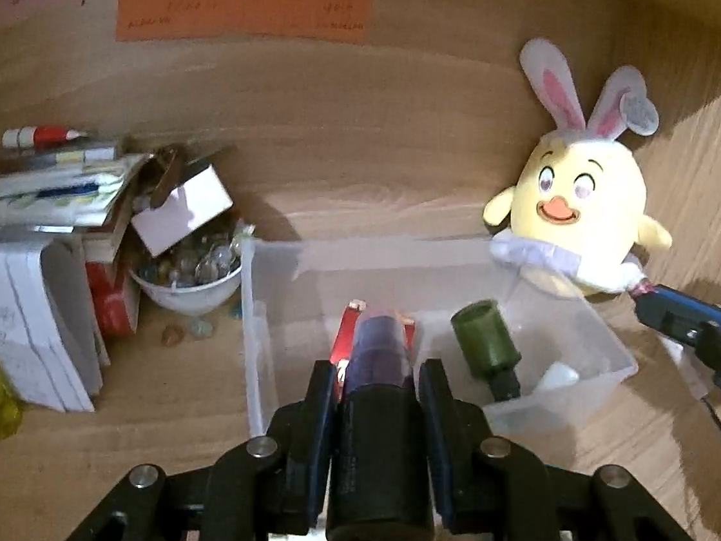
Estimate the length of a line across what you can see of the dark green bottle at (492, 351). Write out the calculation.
Actual size: about 3.7 cm
Endpoints: (466, 363), (513, 342)
Size in the image = sqrt((513 - 466)^2 + (363 - 342)^2) = 51 px
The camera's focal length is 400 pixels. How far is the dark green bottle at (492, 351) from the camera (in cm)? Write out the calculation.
Depth = focal length * actual size / size in the image = 400 * 3.7 / 51 = 29.0 cm
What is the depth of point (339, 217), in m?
0.40
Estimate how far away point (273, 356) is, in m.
0.29
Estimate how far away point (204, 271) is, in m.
0.27
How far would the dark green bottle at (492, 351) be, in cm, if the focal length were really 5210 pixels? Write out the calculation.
Depth = focal length * actual size / size in the image = 5210 * 3.7 / 51 = 378.0 cm
